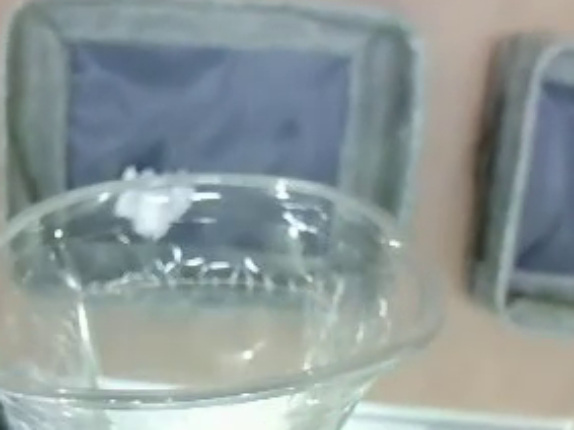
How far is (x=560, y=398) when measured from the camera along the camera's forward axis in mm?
661

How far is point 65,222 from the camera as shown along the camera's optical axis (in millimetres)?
140

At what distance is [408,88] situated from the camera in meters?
0.518

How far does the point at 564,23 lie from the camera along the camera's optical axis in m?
0.586

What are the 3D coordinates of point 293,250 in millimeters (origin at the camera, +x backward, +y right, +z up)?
(-148, 1, -7)

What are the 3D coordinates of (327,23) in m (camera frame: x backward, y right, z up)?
(-0.549, 0.033, 0.144)

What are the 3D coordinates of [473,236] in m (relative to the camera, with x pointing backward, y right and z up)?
(-0.615, 0.158, -0.015)

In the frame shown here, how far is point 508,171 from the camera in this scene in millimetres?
539

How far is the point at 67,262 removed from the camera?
0.458ft

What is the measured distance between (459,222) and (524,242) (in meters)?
0.060

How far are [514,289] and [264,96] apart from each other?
26.3 cm

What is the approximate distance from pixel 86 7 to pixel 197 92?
0.106 m

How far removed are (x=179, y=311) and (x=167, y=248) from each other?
0.042 feet

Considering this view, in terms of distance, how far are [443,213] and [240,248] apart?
481 millimetres

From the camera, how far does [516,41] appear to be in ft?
1.859

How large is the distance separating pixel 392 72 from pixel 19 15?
270 millimetres

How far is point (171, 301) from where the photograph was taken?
0.147 m

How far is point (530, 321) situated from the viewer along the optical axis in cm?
55.4
